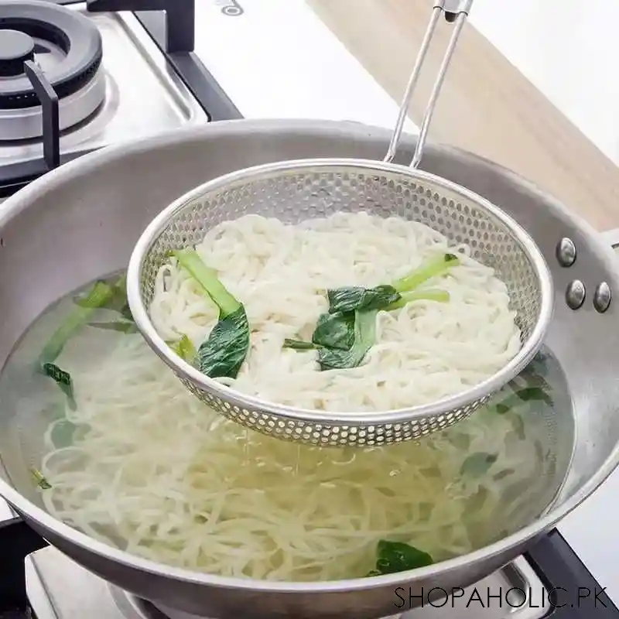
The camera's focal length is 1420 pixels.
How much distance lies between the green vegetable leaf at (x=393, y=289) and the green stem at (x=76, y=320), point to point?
approx. 16.0 centimetres

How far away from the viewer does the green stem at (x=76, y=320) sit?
approx. 71.1 centimetres

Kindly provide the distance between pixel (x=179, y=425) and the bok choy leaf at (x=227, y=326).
approx. 5.3 centimetres

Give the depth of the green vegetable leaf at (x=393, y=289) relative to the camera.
approx. 68.3 centimetres

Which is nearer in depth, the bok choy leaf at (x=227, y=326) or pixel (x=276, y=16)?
the bok choy leaf at (x=227, y=326)

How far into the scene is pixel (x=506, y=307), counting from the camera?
approx. 68.0 centimetres

